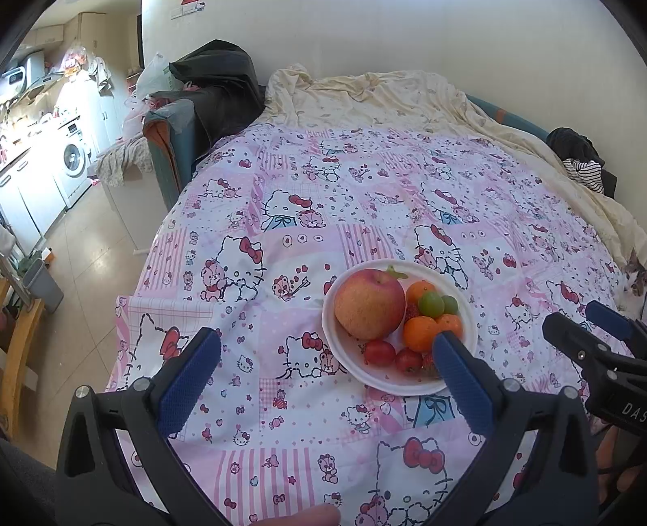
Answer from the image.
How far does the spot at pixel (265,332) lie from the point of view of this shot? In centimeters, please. 26.5 centimeters
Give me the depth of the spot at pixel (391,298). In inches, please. 9.9 inches
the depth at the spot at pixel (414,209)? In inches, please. 17.5 inches
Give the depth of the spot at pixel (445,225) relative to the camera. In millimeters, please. 422 millimeters
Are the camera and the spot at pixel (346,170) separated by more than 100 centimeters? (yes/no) No
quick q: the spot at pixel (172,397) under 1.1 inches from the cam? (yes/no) No
